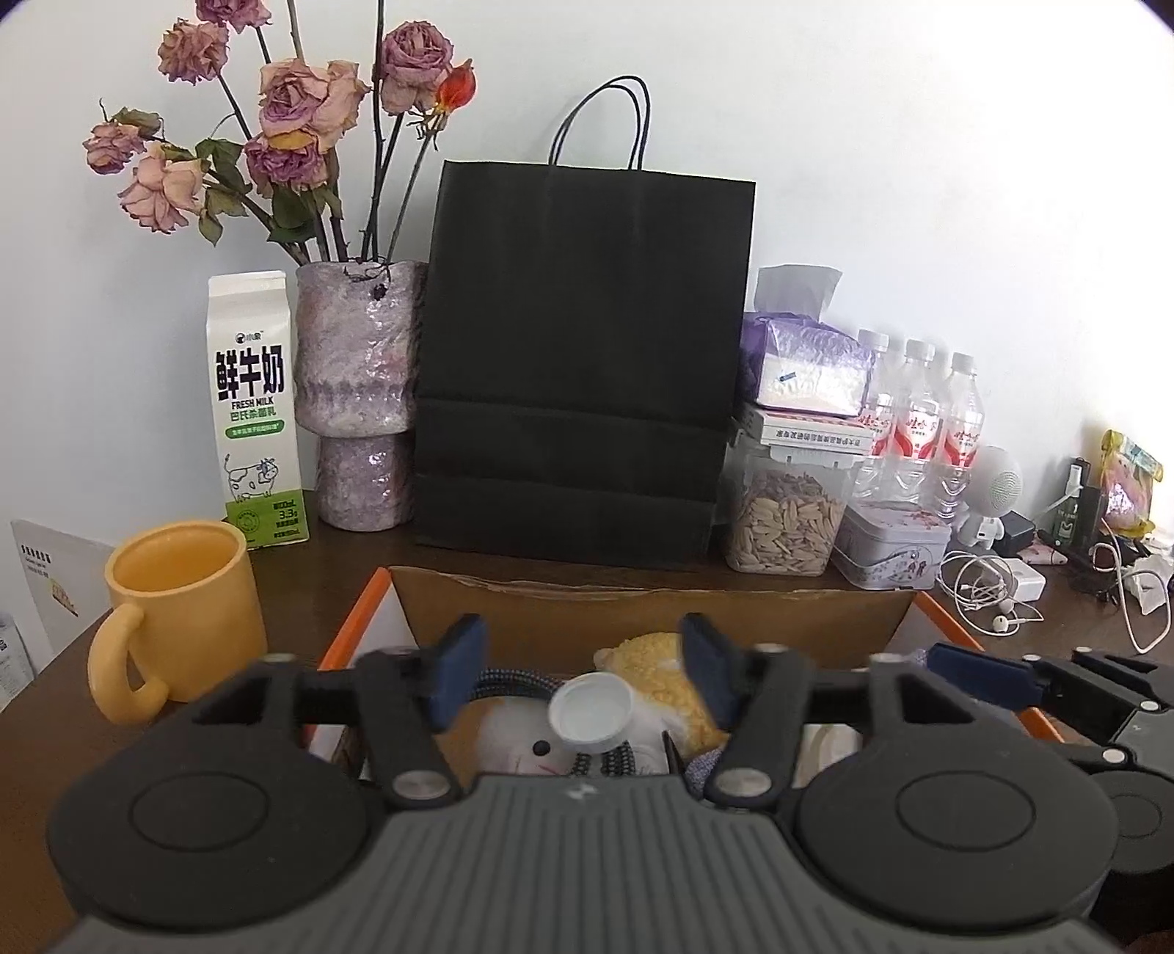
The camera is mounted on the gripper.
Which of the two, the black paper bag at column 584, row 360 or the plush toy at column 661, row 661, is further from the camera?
the black paper bag
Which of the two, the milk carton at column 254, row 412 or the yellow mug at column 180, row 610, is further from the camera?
the milk carton
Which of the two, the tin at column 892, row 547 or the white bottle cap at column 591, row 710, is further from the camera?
the tin
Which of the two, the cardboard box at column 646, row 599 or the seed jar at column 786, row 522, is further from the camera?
the seed jar
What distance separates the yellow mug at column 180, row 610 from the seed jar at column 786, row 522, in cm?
~45 cm
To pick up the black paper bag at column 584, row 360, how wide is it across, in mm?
~253 mm
